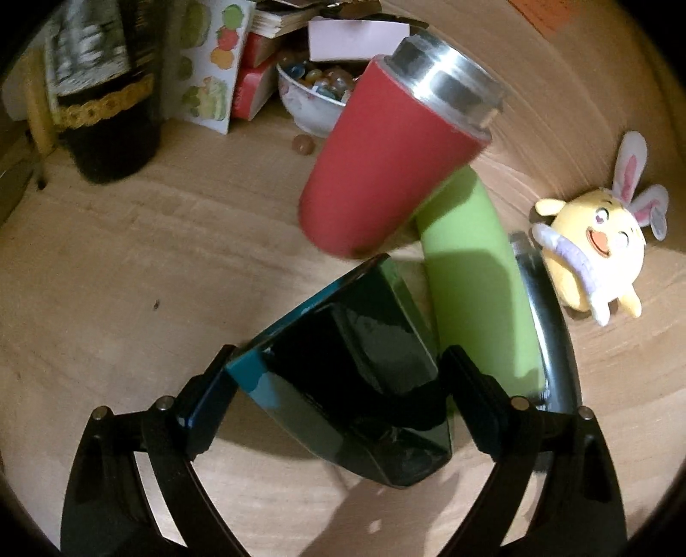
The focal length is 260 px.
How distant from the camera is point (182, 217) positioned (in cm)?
12.7

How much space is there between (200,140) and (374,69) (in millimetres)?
141

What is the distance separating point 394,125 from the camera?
80mm

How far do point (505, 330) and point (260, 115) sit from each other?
0.237 m

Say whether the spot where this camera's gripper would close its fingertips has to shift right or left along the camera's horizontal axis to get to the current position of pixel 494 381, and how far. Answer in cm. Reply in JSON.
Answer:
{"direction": "right", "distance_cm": 5.5}

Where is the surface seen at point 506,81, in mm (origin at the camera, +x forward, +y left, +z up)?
(175, -169, 203)

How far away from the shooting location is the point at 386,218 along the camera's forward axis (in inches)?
4.87

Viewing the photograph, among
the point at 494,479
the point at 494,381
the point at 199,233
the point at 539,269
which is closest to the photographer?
the point at 494,479

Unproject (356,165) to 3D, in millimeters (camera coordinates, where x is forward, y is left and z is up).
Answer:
(102, -5, 46)

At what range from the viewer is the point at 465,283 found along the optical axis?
13.8cm

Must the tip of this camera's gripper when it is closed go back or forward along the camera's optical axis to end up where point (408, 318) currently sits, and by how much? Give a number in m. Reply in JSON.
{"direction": "back", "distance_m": 0.042}

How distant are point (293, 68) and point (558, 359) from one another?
0.935 feet

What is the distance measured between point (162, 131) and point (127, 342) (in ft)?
0.499

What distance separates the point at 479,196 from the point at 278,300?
143mm

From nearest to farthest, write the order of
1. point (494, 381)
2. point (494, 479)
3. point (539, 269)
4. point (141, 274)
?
1. point (494, 479)
2. point (494, 381)
3. point (141, 274)
4. point (539, 269)

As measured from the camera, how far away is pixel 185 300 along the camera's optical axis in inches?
4.44

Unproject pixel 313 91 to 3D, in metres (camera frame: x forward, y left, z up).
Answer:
(0.142, 0.020, 0.123)

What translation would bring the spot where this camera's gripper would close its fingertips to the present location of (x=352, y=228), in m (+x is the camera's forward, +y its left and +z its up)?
(0.002, -0.005, 0.060)

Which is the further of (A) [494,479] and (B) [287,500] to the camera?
(B) [287,500]

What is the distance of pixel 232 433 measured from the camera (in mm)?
98

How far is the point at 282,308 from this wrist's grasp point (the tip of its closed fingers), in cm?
3.6

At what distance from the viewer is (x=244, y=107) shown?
0.149m

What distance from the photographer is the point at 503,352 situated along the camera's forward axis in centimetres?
11.3

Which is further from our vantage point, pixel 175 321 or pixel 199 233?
pixel 199 233

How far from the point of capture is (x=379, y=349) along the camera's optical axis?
0.279 feet

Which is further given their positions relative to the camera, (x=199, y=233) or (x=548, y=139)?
(x=548, y=139)

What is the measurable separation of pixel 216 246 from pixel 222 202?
1.20 inches
